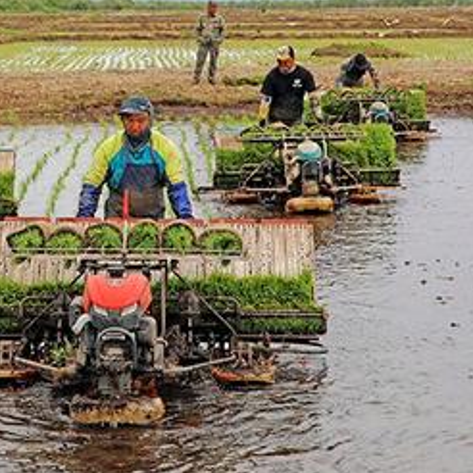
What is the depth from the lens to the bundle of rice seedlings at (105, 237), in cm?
1096.1
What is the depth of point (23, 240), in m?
11.04
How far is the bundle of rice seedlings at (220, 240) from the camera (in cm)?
1106.2
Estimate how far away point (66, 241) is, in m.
10.95
